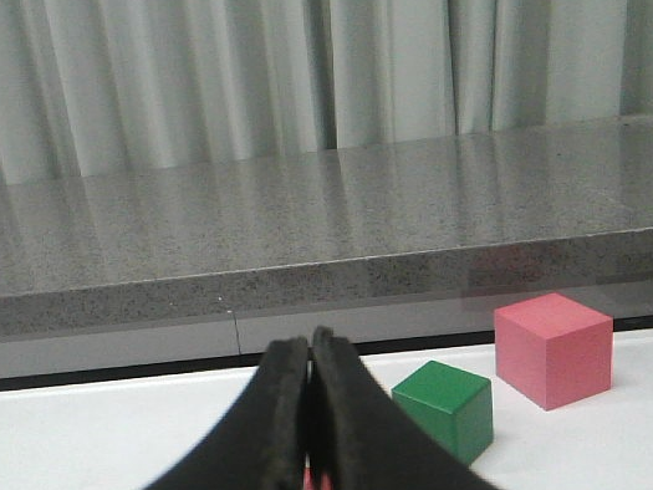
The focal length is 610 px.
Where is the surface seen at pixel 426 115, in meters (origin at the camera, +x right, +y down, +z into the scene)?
(0.182, -0.239, 1.125)

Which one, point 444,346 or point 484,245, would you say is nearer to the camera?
point 484,245

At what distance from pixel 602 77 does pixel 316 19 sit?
52.5 centimetres

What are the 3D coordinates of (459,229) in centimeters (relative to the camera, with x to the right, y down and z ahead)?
(12.6, -1.5, 58.3)

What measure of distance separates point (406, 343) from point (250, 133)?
669 millimetres

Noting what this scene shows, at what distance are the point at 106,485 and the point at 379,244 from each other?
0.301 meters

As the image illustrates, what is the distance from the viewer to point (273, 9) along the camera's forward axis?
1.093 meters

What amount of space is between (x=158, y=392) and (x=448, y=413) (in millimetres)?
280

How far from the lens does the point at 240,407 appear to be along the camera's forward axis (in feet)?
0.298

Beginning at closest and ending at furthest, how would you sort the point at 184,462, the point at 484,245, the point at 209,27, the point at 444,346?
the point at 184,462 < the point at 484,245 < the point at 444,346 < the point at 209,27

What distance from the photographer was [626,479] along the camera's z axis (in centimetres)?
39.4

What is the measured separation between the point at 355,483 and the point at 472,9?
3.641ft

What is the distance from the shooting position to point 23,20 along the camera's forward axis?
108.5cm

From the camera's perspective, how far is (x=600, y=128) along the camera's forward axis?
3.335ft

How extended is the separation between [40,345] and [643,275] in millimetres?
552

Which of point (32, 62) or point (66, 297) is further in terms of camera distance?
point (32, 62)

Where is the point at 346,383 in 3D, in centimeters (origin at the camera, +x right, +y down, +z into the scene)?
(0.3, 2.3, 10.0)

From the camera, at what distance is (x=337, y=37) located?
1082mm

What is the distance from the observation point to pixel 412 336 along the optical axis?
0.581 metres

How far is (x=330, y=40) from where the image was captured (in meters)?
1.099

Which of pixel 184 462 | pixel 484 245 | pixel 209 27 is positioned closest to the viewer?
pixel 184 462

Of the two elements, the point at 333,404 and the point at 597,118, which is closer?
the point at 333,404

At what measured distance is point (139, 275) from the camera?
56.7cm
